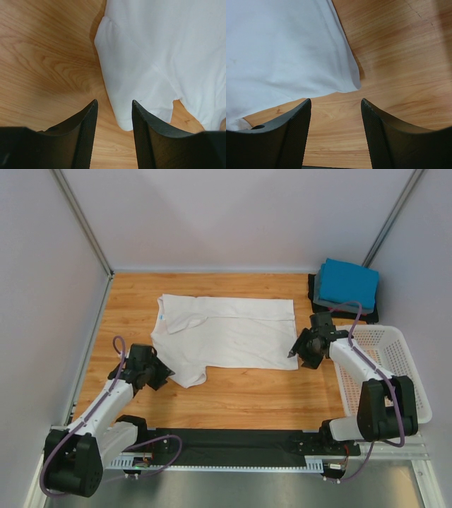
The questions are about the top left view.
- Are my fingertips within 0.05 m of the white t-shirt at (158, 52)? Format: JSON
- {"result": false}
